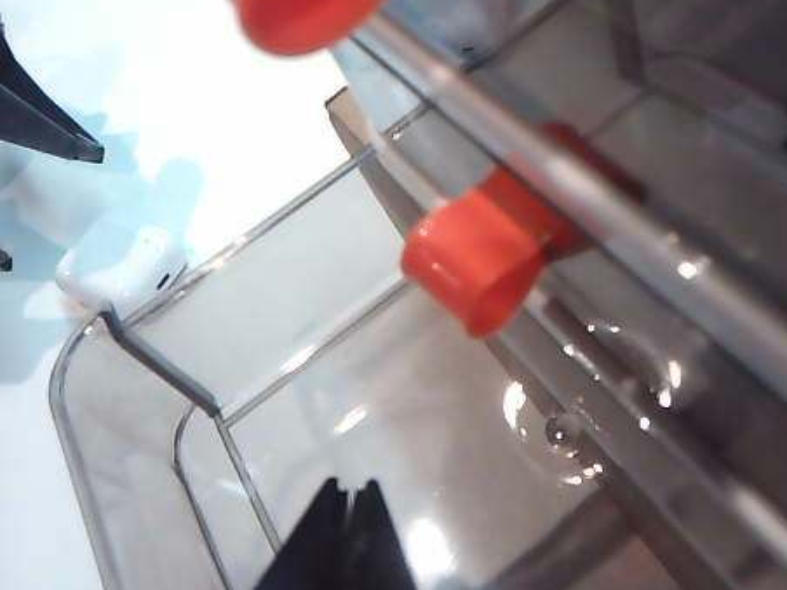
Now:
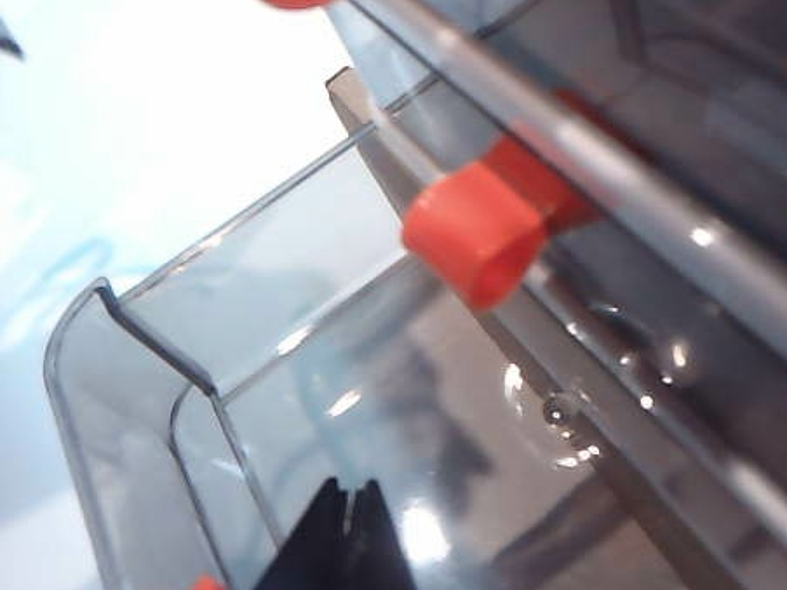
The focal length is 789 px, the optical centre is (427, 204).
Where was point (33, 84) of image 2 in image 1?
hidden
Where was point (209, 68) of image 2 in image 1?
[212, 87]
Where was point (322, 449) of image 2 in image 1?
[326, 464]
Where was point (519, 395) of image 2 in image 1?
[522, 416]
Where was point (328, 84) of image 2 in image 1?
[327, 104]
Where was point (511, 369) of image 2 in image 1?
[513, 388]
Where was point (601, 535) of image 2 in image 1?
[607, 551]
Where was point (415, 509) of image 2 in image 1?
[419, 525]
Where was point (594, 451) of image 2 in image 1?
[598, 469]
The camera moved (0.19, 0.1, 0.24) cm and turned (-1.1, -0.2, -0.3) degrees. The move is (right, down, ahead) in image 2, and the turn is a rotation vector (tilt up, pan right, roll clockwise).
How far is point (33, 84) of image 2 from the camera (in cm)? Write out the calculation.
In image 1: hidden, so can't triangulate
Estimated depth ≈ 48.2 cm
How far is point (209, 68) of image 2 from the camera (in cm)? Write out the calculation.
In image 1: (212, 87)
Lens distortion: small
Corrected for the turn = (212, 87) rotated by (1.1, 0.2, 0.3) degrees = (215, 70)
Disparity in x = 215 − 209 = 6 px, too small to triangulate
Estimated depth ≈ 43.6 cm
